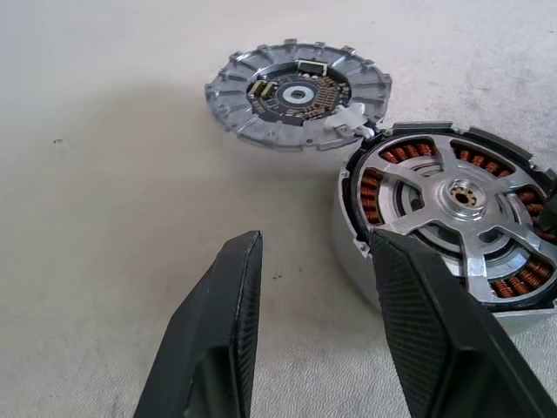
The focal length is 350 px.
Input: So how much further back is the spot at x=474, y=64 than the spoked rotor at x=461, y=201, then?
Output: The camera's distance to the spot at x=474, y=64 is greater than its distance to the spoked rotor at x=461, y=201 by 104 mm.
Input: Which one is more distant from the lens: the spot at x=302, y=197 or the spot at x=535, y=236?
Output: Between the spot at x=302, y=197 and the spot at x=535, y=236, the more distant from the lens is the spot at x=302, y=197.
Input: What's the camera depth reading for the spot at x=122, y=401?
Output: The range from the camera to the spot at x=122, y=401 is 107 mm.
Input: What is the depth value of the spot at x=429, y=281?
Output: Judging by eye, the spot at x=429, y=281 is 70 mm from the camera.
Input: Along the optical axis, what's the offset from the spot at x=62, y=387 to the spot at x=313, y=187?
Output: In this image, the spot at x=313, y=187 is behind the spot at x=62, y=387 by roughly 53 mm.
